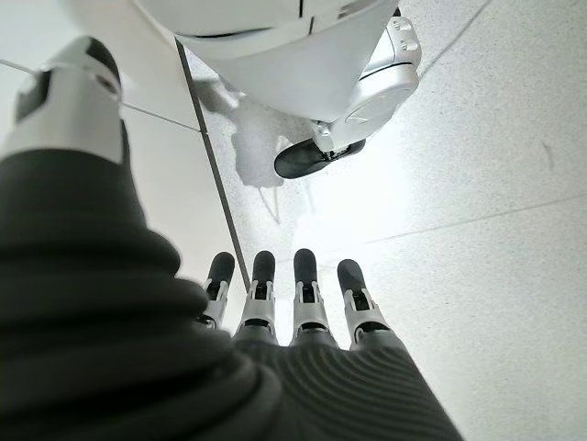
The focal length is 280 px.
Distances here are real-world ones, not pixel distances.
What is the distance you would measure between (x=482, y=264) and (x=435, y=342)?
0.184 m

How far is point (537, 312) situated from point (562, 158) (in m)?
0.294

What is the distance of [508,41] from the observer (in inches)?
20.57

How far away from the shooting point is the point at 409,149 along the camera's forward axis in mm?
559

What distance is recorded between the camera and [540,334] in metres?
0.574

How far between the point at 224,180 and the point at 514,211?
559mm

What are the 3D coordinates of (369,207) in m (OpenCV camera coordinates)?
(0.191, 0.009, 0.580)

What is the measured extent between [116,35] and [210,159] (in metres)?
0.251

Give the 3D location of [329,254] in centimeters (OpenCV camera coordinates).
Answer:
(11.6, 10.9, 60.1)

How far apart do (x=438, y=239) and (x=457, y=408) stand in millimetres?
358

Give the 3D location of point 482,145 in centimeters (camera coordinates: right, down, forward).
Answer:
(38.4, -10.5, 54.5)

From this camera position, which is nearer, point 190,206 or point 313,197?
point 190,206

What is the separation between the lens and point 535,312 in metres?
0.570

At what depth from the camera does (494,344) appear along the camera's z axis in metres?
0.587

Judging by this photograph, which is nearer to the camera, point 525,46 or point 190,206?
point 190,206

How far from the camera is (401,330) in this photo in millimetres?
603

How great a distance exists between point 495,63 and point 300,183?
0.402m

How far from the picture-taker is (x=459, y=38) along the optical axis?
53.0 cm

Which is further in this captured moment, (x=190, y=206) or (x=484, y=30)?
(x=484, y=30)

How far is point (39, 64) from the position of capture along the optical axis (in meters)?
0.230

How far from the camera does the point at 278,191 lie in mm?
597
